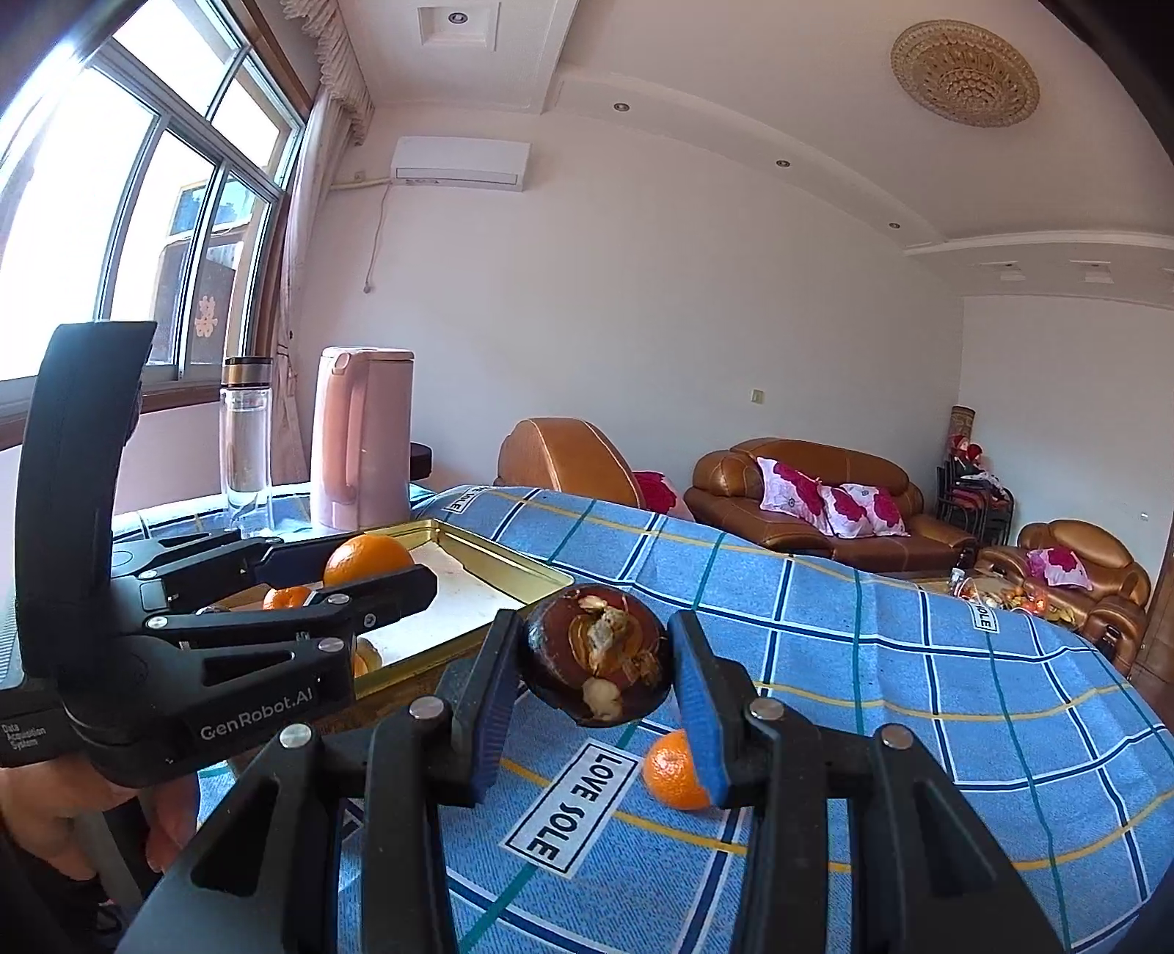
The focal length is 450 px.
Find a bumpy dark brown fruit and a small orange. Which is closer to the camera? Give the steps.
Bumpy dark brown fruit: pixel (596, 657), depth ≈ 10.0 cm
Small orange: pixel (670, 776), depth ≈ 18.8 cm
Compare the depths: 10.0 < 18.8
Closer to the camera: bumpy dark brown fruit
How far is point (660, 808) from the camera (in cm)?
19.3
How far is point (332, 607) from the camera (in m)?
0.117
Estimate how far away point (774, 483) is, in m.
2.370
